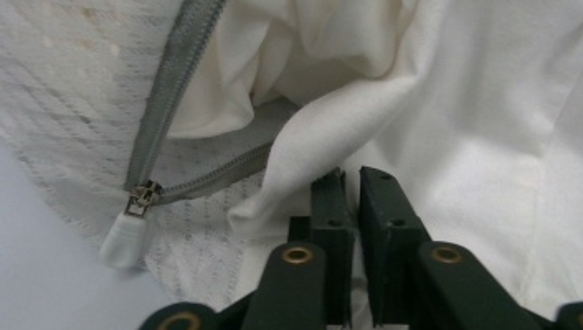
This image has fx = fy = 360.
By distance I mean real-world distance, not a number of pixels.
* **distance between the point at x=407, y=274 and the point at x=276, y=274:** 28 mm
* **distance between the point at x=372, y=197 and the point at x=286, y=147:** 25 mm
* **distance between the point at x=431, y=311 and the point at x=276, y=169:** 49 mm
